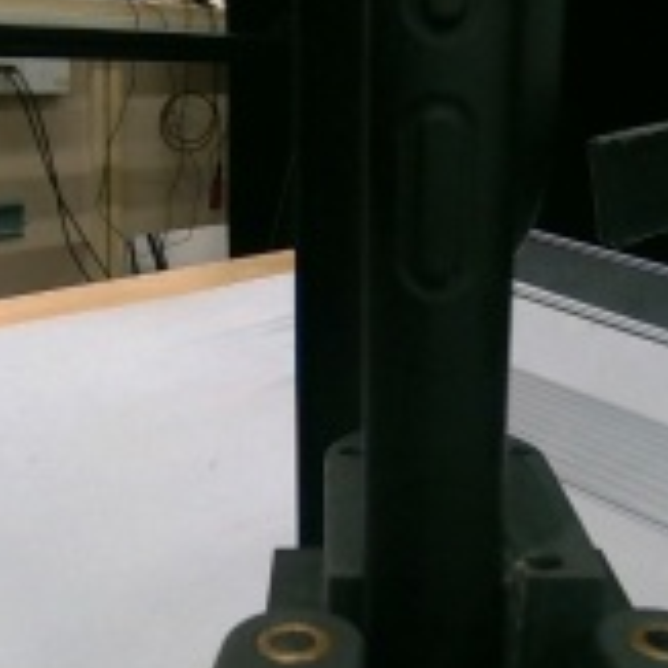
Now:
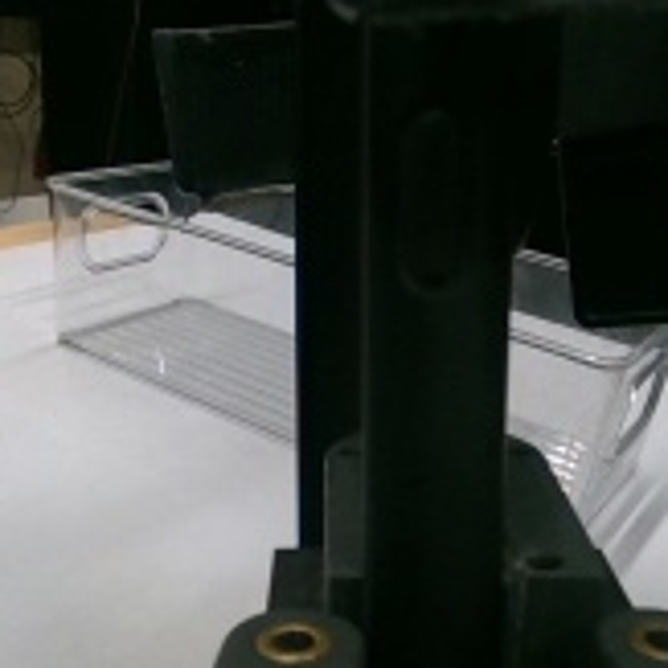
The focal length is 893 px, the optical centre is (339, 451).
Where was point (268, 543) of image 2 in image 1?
hidden
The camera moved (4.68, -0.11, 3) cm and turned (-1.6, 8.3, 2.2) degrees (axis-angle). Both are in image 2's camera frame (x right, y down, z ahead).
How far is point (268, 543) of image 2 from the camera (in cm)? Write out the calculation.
Match in image 1: hidden, so can't triangulate
Depth by eye ≈ 28.8 cm
